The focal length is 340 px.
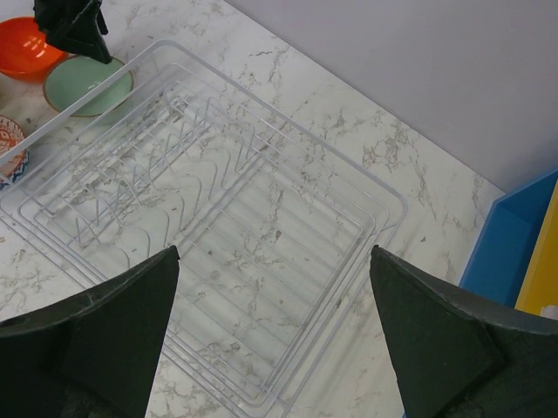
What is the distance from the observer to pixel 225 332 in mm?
439

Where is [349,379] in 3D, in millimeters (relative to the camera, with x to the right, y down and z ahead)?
(93, 219, 438)

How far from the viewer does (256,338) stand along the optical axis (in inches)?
17.37

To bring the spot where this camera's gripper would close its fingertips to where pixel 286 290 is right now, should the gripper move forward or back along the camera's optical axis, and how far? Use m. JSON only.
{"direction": "forward", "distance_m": 0.321}

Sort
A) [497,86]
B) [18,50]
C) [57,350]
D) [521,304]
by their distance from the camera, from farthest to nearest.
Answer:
[18,50] > [497,86] > [521,304] > [57,350]

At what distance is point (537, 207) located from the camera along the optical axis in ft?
1.708

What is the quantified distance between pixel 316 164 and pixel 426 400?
1.574 ft

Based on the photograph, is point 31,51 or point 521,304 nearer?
point 521,304

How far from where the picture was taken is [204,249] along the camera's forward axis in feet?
1.561

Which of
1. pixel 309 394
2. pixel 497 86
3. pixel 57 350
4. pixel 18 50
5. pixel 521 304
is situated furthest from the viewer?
pixel 18 50

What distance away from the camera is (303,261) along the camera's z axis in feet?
1.605

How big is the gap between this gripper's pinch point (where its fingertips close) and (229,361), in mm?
331

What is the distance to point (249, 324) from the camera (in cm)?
44.7

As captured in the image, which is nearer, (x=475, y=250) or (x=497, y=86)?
(x=497, y=86)

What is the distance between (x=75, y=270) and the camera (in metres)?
0.442

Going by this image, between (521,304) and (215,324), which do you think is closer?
(521,304)

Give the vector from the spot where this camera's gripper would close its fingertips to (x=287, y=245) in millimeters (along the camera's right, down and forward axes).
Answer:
(16, 31, 347)

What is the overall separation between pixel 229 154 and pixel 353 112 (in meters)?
0.238

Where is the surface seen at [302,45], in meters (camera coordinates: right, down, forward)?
(0.046, -0.309, 0.637)

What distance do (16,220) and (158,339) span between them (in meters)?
0.438

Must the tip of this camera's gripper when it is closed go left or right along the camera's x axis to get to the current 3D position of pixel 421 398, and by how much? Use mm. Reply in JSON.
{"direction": "right", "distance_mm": 44}

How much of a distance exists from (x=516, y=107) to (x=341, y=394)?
45.9 centimetres

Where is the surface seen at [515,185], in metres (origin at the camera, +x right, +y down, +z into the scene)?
(0.399, -0.041, 0.565)

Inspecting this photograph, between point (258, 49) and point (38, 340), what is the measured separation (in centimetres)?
65.7

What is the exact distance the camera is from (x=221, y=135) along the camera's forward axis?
0.552 meters

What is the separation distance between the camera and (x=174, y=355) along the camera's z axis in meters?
0.417

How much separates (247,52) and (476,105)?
399 mm
